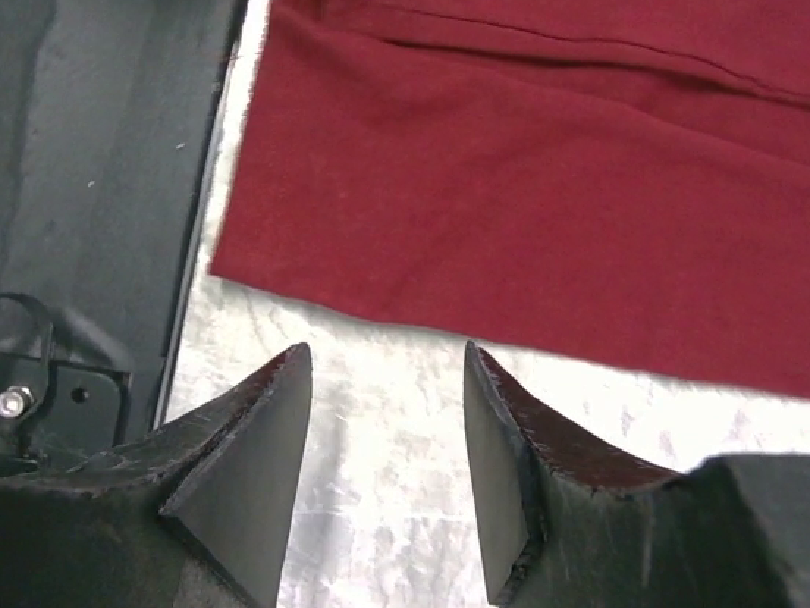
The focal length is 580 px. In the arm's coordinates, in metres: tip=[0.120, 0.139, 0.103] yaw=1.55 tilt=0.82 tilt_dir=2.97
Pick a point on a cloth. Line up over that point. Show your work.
Cloth: at (571, 149)
Spot straight below the gripper: (361, 319)
Gap right in the image ≈ 0.090 m
Gap up in the image ≈ 0.071 m
Image right, in the arm's axes = (cos(yaw), sin(yaw)) = (cos(1.55), sin(1.55)) = (0.021, 1.000)
Image up, in the arm's axes = (-sin(yaw), cos(yaw)) = (-1.000, 0.021)
Move = gap right * image right + gap up * image up = 0.090 * (0.021, 1.000) + 0.071 * (-1.000, 0.021) = (-0.069, 0.091) m
New position = tip + move = (0.120, 0.139) + (-0.069, 0.091) = (0.051, 0.230) m
Distance to move = sqrt((-0.069)^2 + 0.091^2) = 0.114 m
Already lined up (within 0.02 m)? 0.114 >= 0.02, so no
